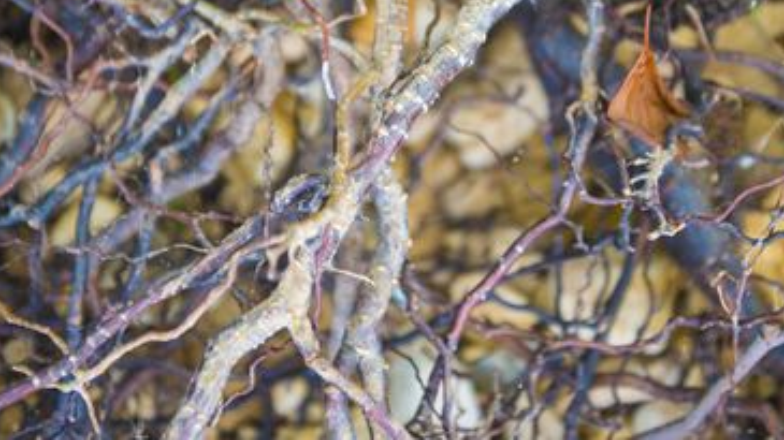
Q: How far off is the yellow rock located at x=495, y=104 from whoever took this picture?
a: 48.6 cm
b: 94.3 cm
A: a
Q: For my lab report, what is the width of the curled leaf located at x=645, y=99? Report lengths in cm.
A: 2.1 cm
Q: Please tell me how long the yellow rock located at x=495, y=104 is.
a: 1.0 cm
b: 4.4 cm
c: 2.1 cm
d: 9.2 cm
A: b
